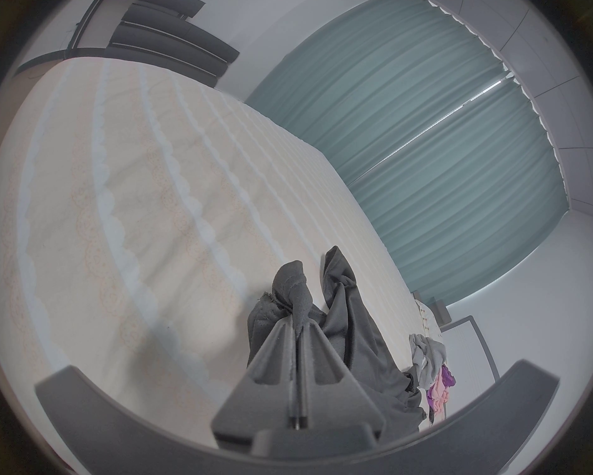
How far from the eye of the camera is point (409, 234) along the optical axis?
1362 mm

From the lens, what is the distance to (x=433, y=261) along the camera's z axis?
4.297 feet

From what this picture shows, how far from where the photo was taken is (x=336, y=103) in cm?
130.1

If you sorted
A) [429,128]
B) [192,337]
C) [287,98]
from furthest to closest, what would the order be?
1. [287,98]
2. [429,128]
3. [192,337]

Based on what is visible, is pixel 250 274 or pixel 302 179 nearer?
pixel 250 274

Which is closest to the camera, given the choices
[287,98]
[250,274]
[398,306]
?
[250,274]

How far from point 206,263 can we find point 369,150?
1.624 meters

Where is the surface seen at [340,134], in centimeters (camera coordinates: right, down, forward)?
(42.6, -98.8, 138.6)

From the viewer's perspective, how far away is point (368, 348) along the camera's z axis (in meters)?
0.221

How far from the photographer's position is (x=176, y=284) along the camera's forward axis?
0.336 ft

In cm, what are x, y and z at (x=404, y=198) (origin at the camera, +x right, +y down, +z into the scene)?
(98.3, -35.5, 129.8)

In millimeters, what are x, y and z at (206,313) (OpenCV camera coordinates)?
(-69, 59, 109)

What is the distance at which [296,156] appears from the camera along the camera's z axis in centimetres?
53.8

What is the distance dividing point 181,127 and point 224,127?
11.2 centimetres

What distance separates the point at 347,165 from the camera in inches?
56.84

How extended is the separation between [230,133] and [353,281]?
363mm

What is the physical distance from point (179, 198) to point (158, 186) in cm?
2.4

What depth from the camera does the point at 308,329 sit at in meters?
0.077

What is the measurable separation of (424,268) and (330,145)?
1.554 metres

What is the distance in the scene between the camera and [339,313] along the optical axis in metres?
0.202

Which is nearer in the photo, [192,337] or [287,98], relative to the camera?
[192,337]

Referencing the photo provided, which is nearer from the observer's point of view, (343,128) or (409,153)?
(409,153)

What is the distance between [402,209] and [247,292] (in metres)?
1.597
